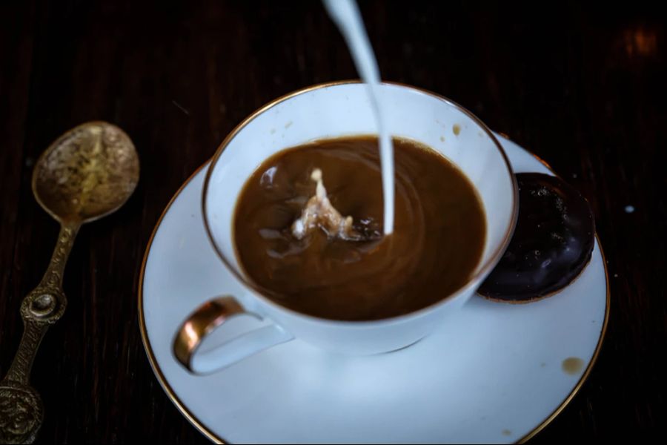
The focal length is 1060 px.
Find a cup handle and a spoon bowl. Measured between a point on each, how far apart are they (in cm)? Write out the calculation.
Cup handle: at (227, 348), depth ≈ 28.1 cm
Spoon bowl: at (86, 173), depth ≈ 37.1 cm
Difference across the image ≈ 7.7 cm
Depth difference = 37.1 − 28.1 = 9.0 cm
Distance = √(difference across the image² + depth difference²) = √(7.7² + 9.0²) = 11.8 cm
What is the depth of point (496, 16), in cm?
41.6
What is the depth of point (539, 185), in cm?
32.2
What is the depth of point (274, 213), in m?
0.311
